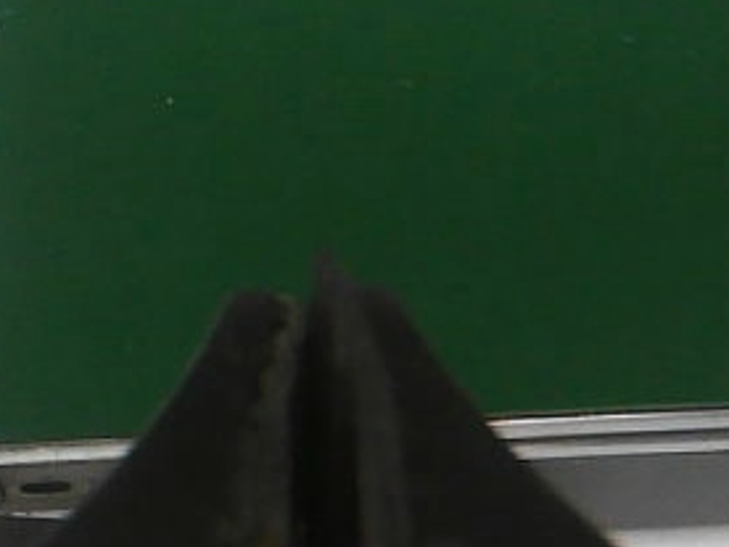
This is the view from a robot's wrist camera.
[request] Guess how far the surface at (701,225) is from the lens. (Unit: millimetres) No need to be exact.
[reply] 327 millimeters
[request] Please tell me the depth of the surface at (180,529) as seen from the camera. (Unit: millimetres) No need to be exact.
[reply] 75 millimeters
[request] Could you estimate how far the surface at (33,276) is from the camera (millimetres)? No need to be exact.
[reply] 318 millimeters
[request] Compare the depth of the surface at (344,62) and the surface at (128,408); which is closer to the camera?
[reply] the surface at (128,408)
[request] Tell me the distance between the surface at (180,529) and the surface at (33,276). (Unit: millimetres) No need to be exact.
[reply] 253 millimeters
